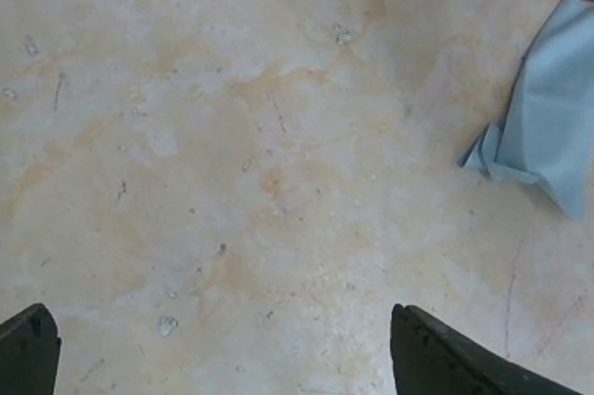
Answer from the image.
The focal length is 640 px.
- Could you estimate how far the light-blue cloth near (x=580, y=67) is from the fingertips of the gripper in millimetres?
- 289 millimetres from the fingertips.
